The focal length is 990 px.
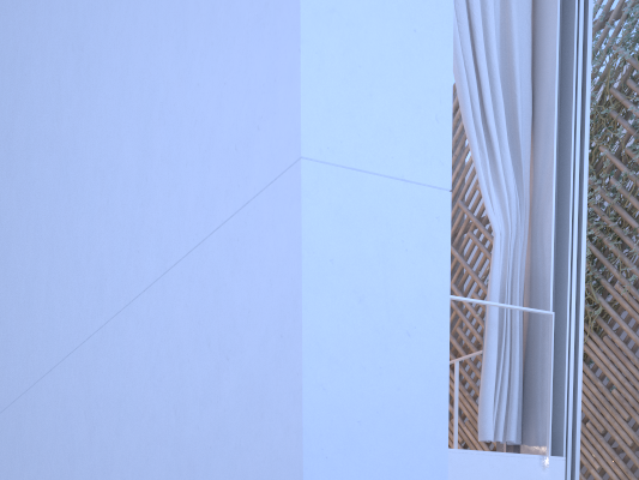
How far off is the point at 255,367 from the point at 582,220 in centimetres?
291

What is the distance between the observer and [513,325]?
382 centimetres

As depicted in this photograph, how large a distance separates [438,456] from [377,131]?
0.35m

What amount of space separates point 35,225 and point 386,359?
138cm

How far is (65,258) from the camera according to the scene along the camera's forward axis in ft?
6.90

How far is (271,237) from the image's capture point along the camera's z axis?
4.03 feet

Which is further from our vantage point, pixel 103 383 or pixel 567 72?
pixel 567 72

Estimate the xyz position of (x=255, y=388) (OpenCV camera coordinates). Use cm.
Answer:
(-8, 16, 122)

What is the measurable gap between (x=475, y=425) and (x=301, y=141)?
5618mm

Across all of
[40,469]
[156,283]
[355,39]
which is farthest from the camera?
[40,469]

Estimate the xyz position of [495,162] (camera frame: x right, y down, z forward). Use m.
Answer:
(0.62, -0.25, 3.96)

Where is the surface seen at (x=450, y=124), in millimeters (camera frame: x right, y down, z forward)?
(148, -118, 1289)

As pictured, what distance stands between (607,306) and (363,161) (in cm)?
495

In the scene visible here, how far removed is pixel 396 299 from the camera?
3.93 ft

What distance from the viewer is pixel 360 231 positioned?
1196 mm

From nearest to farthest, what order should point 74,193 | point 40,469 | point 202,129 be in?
point 202,129 < point 74,193 < point 40,469

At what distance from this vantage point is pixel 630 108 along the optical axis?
594 cm

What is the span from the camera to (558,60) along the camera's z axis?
159 inches

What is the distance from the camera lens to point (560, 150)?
4.04 metres

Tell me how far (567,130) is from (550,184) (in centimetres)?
21

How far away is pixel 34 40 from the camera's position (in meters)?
2.42

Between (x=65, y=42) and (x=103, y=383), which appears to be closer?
(x=103, y=383)

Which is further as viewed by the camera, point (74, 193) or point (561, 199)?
point (561, 199)
